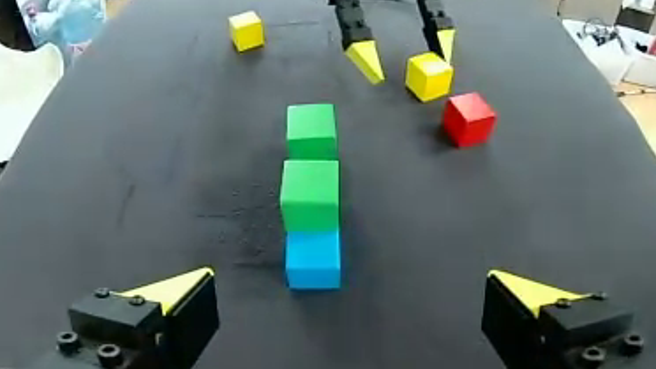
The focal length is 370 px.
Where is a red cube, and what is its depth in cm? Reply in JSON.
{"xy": [469, 119], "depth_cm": 27.9}
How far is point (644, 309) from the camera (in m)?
0.19
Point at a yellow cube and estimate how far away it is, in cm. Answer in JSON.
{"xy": [427, 71], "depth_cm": 32.1}
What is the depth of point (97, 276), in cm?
20.6
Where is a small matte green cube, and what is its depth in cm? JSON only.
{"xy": [309, 124], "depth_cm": 23.0}
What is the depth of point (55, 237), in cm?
22.1
